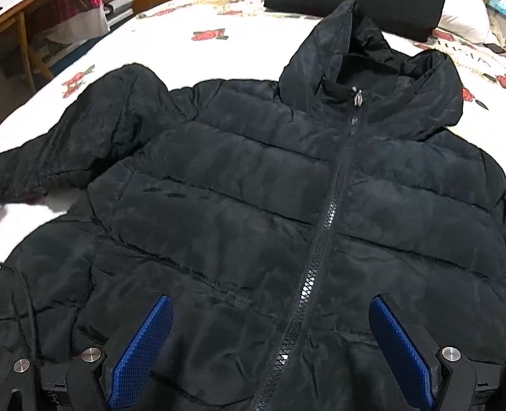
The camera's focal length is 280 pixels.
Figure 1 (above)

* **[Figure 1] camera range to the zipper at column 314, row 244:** 200 mm
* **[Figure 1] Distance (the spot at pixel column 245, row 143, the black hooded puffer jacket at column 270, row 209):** 78 mm
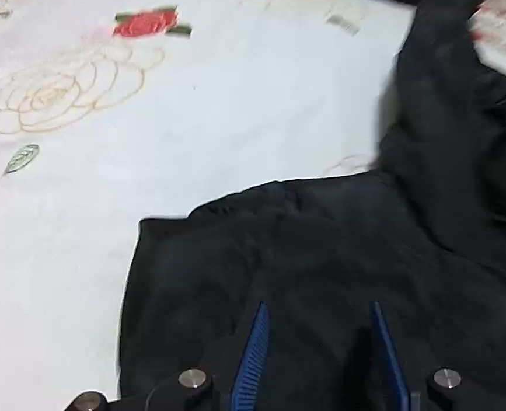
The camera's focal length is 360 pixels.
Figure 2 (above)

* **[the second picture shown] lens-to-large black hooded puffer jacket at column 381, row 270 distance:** 164 mm
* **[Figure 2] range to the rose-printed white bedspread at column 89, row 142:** 272 mm
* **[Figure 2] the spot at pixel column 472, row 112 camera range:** 224 mm
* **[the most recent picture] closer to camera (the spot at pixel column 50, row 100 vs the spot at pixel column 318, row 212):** the spot at pixel column 318, row 212
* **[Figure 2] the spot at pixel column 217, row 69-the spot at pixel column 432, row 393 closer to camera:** the spot at pixel column 432, row 393
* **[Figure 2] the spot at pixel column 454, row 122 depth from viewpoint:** 218 mm
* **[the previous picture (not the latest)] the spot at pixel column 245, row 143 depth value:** 265 mm
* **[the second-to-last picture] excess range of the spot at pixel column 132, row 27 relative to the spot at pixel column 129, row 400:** 670 mm
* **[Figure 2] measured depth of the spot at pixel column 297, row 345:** 134 mm
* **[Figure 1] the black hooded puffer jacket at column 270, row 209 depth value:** 224 mm
